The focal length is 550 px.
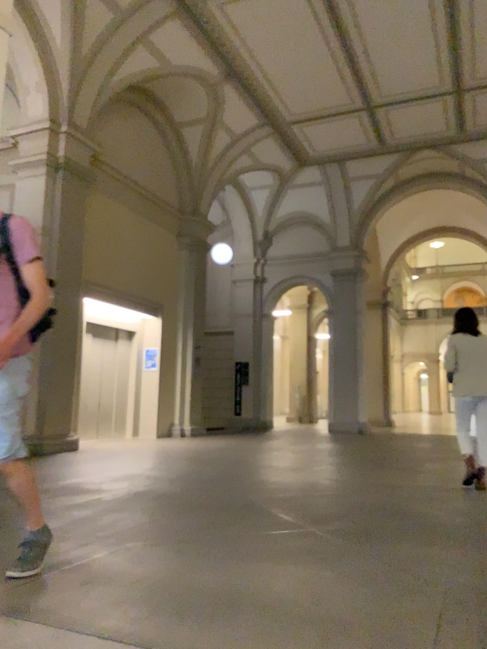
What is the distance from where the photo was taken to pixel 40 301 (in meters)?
2.35

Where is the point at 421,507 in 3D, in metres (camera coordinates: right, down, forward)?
(1.27, 1.32, 3.92)

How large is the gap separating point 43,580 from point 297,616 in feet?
3.59

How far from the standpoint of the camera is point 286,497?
421cm

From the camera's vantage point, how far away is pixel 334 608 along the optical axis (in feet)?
6.81

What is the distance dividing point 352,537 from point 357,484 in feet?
5.58

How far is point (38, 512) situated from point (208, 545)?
0.90 metres

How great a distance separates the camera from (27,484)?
2.39m

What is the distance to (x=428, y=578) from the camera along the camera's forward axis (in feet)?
8.02

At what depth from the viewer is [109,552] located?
8.91 ft

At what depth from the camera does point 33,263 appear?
2.32 metres

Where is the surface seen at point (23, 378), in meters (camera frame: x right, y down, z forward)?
(-0.92, 0.23, 2.27)

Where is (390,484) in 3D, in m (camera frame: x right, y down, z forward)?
(1.27, 1.41, 4.75)

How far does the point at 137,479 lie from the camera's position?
15.7 ft

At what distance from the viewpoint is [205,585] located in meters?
2.29
